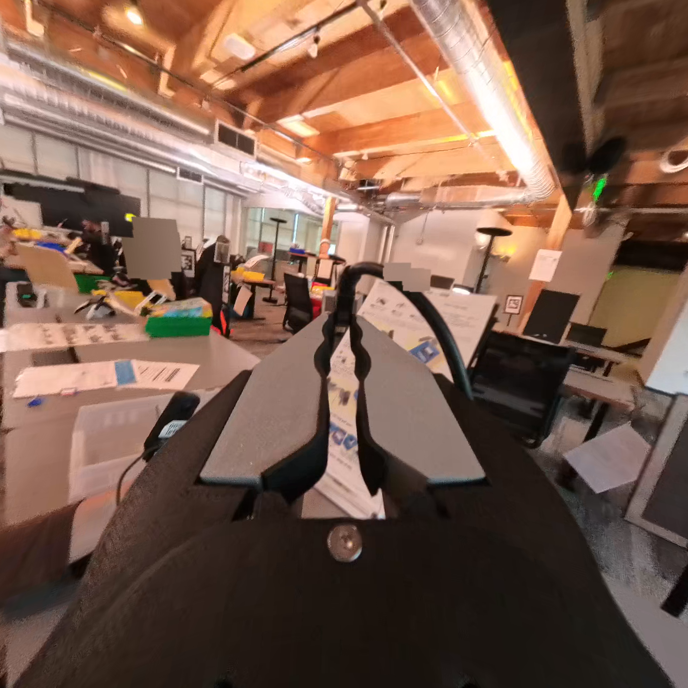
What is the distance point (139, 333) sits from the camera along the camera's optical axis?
137.1cm

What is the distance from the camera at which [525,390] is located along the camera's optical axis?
5.682 feet

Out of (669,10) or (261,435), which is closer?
(261,435)

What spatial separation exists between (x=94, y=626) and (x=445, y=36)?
269.0cm

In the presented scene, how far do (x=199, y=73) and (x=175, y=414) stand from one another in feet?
15.328

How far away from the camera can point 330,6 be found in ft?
8.754

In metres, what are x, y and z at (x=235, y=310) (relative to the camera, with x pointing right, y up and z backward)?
(-1.748, 0.536, -4.670)

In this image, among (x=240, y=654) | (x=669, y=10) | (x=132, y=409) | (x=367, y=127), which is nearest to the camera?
(x=240, y=654)

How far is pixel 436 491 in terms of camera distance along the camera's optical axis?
0.204ft

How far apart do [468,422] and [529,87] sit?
288.8 cm

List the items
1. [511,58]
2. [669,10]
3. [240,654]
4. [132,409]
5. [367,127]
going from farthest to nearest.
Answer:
[367,127]
[669,10]
[511,58]
[132,409]
[240,654]

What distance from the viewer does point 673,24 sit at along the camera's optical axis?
2289 millimetres

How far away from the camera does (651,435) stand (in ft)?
10.492

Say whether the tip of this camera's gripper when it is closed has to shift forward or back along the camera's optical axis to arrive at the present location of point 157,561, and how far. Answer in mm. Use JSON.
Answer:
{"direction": "back", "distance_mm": 102}

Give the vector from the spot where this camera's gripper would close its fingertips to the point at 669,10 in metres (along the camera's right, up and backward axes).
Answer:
(2.475, 2.526, -2.044)

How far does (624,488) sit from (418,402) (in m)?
3.096

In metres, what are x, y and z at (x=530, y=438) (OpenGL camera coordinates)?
(1.137, -0.574, -1.763)

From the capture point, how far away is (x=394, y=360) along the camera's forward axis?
0.332ft

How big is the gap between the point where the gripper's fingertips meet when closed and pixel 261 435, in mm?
90

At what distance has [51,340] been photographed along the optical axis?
1.130 meters

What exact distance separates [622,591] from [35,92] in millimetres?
7643

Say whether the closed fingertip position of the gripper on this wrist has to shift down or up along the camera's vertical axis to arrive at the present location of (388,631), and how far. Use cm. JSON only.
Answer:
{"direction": "down", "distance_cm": 5.4}

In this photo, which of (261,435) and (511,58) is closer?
(261,435)

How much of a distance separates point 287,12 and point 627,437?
3981mm

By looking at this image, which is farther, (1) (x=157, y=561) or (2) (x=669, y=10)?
(2) (x=669, y=10)

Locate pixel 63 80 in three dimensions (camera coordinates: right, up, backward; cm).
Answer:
(-310.1, 290.7, -318.8)

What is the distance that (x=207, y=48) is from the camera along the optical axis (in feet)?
10.046
